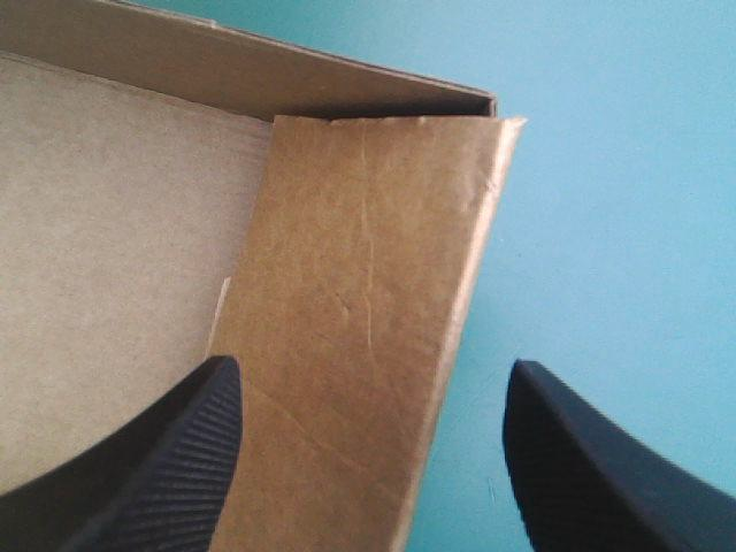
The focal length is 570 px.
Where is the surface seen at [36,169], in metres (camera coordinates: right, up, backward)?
(-0.131, 0.032, -0.228)

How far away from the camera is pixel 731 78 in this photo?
224 mm

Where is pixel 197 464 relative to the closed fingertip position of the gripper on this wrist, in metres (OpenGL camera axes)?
(-0.030, -0.004, 0.027)

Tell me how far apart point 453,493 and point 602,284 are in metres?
0.103

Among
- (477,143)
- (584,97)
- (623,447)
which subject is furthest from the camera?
(584,97)

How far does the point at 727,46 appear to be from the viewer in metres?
0.223

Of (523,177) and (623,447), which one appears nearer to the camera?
(623,447)

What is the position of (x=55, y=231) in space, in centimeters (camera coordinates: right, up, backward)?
(-12.4, 0.7, -22.8)

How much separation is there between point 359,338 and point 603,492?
74 mm

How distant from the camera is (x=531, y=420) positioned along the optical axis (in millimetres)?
104

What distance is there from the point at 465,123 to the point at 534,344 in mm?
132

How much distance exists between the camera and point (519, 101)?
0.226 meters

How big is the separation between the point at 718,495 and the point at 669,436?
17.8 cm

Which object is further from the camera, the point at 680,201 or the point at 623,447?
the point at 680,201

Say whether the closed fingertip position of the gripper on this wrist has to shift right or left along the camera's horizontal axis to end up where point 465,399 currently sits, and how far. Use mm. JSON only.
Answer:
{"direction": "right", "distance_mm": 39}

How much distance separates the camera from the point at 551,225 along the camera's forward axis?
22.8 centimetres

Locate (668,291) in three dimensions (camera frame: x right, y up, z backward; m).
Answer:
(0.120, -0.017, -0.227)

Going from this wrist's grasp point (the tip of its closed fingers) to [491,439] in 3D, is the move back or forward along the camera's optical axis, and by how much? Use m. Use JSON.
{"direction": "forward", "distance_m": 0.109}

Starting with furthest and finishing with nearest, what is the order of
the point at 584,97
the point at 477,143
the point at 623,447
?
the point at 584,97, the point at 477,143, the point at 623,447

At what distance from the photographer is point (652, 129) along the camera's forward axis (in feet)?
0.739

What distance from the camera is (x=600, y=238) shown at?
0.746 feet

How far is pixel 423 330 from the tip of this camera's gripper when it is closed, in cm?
1.8

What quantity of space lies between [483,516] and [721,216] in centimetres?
15.2

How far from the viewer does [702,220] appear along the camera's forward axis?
22.6 centimetres

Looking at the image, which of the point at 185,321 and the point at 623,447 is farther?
the point at 185,321

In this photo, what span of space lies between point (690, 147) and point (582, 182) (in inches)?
1.71

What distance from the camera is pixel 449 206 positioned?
0.124 metres
